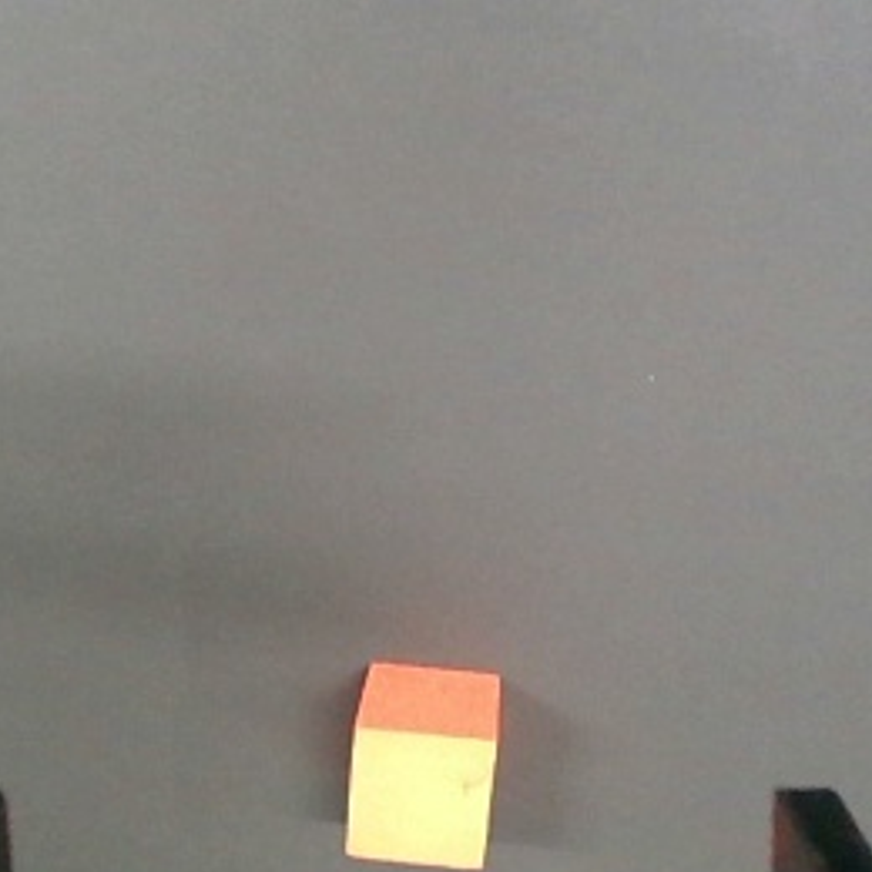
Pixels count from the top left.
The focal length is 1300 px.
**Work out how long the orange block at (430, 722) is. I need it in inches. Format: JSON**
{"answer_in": 3.3}

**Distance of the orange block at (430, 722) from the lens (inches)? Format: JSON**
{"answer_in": 22.0}

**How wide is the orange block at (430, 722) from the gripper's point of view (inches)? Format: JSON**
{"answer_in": 2.4}

